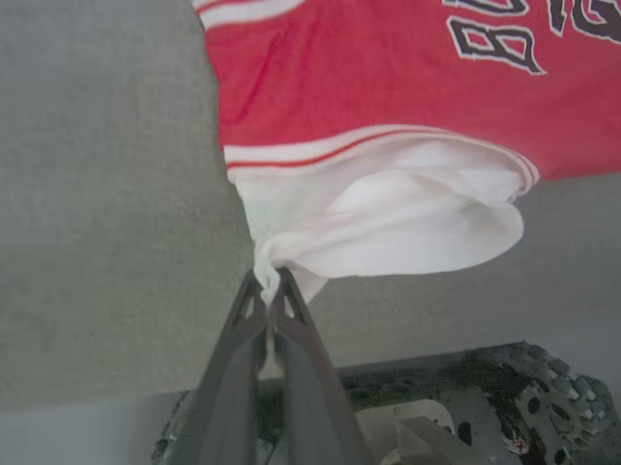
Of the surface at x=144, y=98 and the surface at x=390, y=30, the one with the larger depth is the surface at x=390, y=30.
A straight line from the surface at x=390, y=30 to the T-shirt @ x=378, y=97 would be 3.7 centimetres long.
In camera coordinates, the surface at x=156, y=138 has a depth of 15.6 centimetres.
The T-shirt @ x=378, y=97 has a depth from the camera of 18.1 centimetres.
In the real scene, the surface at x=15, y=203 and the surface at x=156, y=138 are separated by 7.9 centimetres, point to point.
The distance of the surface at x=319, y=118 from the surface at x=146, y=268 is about 12.4 centimetres.
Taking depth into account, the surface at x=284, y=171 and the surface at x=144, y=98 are 8.2 centimetres apart.
